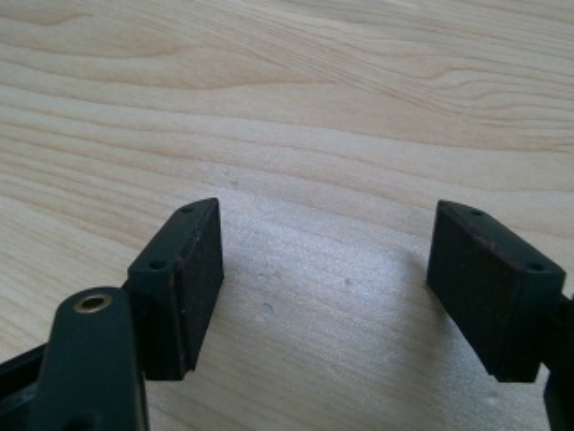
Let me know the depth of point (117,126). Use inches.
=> Point (117,126) sits about 5.3 in away.
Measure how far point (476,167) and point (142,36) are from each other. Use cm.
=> Approximately 13.6 cm.
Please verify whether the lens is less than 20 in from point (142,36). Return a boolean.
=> true
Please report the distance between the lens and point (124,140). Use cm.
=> 13.0 cm or so.
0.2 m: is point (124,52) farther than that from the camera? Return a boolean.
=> false
